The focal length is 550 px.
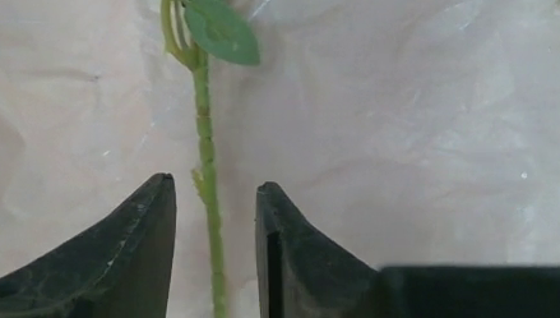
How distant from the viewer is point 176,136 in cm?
21.6

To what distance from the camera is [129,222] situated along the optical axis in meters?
0.106

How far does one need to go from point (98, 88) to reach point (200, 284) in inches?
3.58

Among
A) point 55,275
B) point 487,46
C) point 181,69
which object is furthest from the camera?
point 181,69

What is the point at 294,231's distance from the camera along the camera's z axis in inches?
4.06

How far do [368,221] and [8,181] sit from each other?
15.8 cm

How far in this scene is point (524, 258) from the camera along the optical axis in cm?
19.2

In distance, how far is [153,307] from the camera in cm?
11.5

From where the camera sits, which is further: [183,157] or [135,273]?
[183,157]

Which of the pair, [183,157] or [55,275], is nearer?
[55,275]

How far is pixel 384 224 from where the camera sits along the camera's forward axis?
20.2 cm

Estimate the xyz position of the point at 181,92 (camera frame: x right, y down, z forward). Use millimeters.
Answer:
(-40, -27, 217)

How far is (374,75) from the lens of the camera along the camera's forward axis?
0.204 metres

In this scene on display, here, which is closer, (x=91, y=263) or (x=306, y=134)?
(x=91, y=263)

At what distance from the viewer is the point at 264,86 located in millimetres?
212

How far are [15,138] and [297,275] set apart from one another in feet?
0.643

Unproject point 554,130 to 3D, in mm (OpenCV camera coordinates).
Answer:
(92, -10, 191)

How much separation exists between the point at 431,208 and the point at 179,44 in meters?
0.114

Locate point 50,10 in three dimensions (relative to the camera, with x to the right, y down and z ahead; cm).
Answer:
(-10.2, -6.6, 23.2)

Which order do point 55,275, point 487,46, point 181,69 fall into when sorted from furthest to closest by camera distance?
point 181,69
point 487,46
point 55,275

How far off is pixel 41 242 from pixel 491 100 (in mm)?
189

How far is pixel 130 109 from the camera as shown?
0.221 meters

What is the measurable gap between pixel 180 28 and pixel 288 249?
0.456ft
